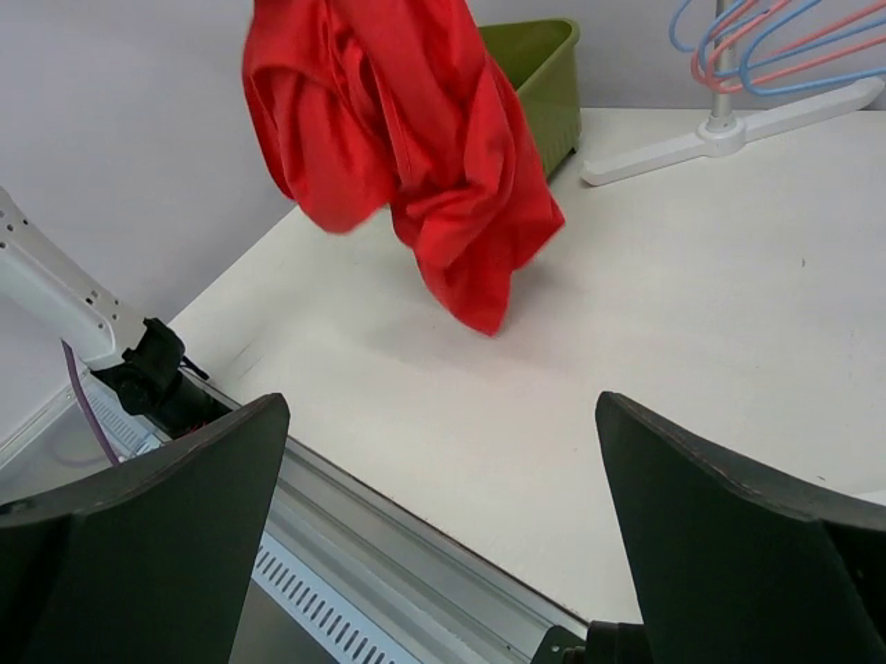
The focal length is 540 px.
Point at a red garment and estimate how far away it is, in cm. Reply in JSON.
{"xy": [380, 100], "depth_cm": 40.8}
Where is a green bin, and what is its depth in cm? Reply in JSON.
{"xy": [533, 51], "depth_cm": 80.4}
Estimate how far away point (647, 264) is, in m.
0.620
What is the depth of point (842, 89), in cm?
68.2
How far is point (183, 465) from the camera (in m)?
0.093
